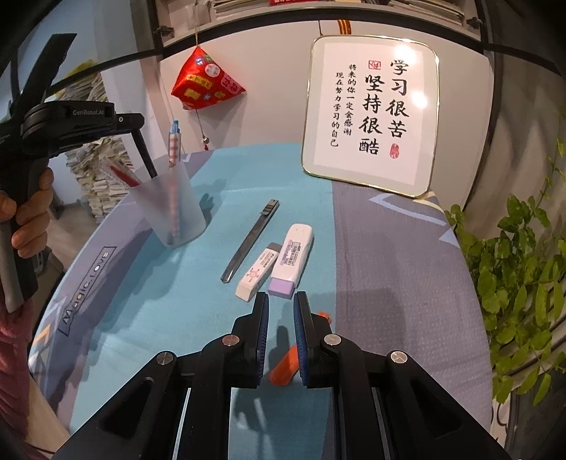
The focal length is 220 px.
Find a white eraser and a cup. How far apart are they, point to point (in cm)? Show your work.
White eraser: at (260, 270), depth ≈ 19.8 cm
Cup: at (168, 202), depth ≈ 21.0 cm
Offset across the image ≈ 12.4 cm
Depth offset = 21.0 - 19.8 = 1.2 cm
Straight-line distance = √(offset across the image² + depth offset²) = √(12.4² + 1.2²) = 12.5 cm
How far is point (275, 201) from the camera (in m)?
0.276
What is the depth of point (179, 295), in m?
0.199
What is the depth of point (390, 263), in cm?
19.5
